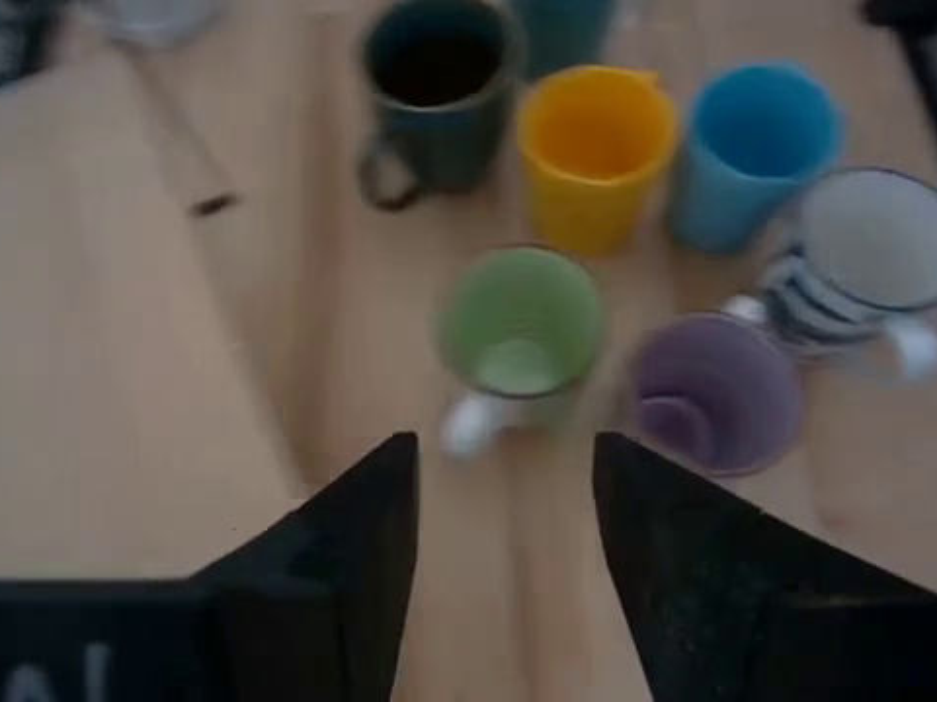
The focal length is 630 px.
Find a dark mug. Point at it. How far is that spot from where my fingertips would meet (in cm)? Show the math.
Where the fingertips would meet: at (517, 468), depth ≈ 11.0 cm
Dark mug: at (444, 41), depth ≈ 40.8 cm
Forward = object depth − fingertip depth = 40.8 − 11.0 = 29.8 cm
Right of the fingertips ≈ -2.0 cm
Down from the fingertips ≈ -22.4 cm
Total distance = √(forward² + right² + down²) = √(29.8² + (-2.0)² + (-22.4)²) = 37.3 cm
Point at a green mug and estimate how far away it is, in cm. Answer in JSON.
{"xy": [522, 322], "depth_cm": 37.2}
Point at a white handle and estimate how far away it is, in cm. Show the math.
Pixel: (479, 418)
Opposite edges: (445, 450), (498, 398)
Apparent span = √((498 − 445)² + (450 − 398)²) = 74 px
True span ≈ 3.9 cm
Depth = focal length × true span / apparent span = 630 × 3.9 / 74 = 33.2 cm
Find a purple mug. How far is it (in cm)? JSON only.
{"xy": [717, 387], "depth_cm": 35.7}
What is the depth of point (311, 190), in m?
0.483
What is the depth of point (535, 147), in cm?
38.7
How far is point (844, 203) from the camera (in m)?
0.330
